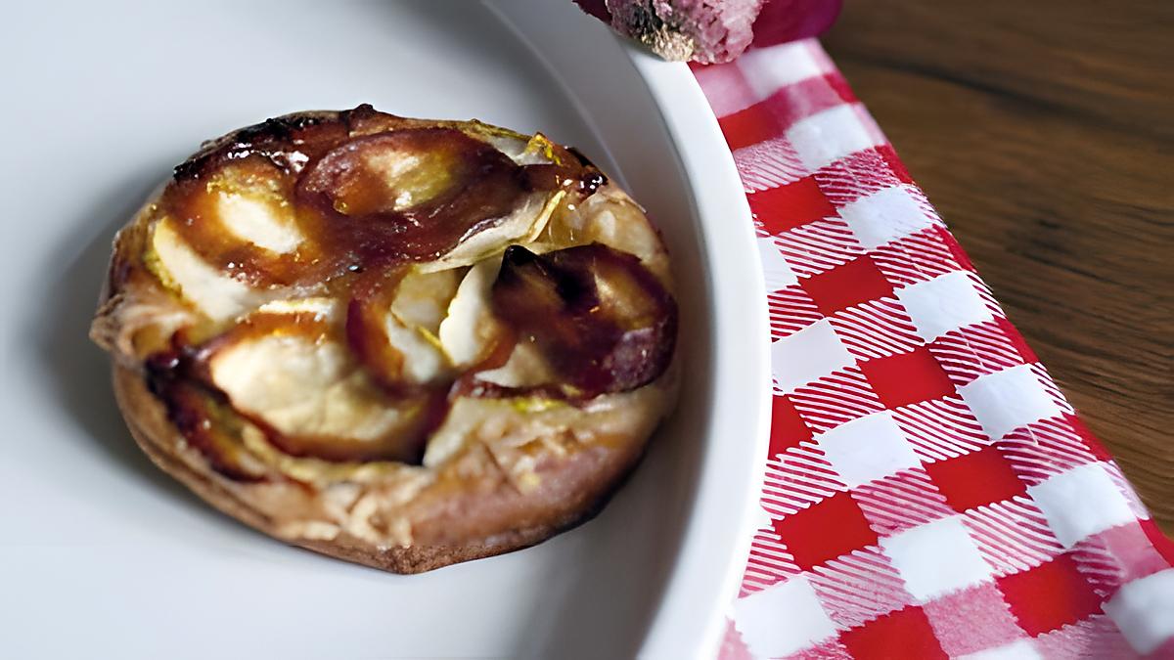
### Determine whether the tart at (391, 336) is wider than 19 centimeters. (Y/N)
N

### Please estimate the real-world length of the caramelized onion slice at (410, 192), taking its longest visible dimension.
Around 4.0 centimeters

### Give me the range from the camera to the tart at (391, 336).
Around 26.3 centimeters

